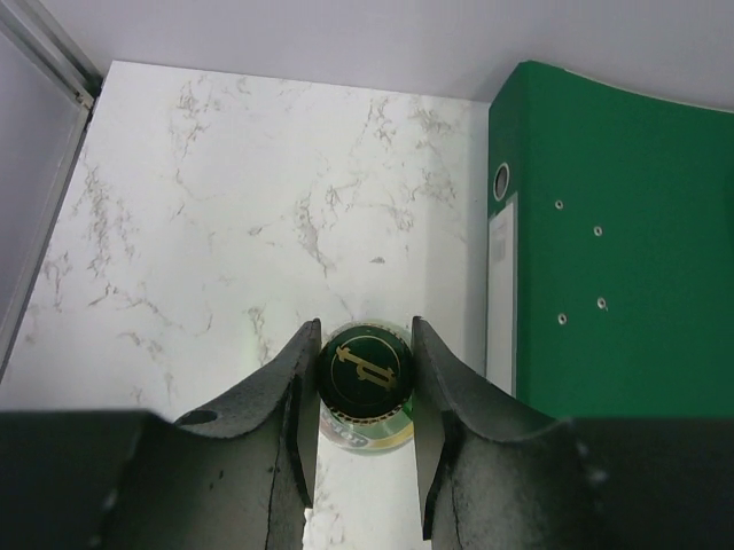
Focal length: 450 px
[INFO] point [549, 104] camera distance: 33.9cm
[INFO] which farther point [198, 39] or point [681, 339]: point [198, 39]
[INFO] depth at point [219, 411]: 7.6cm
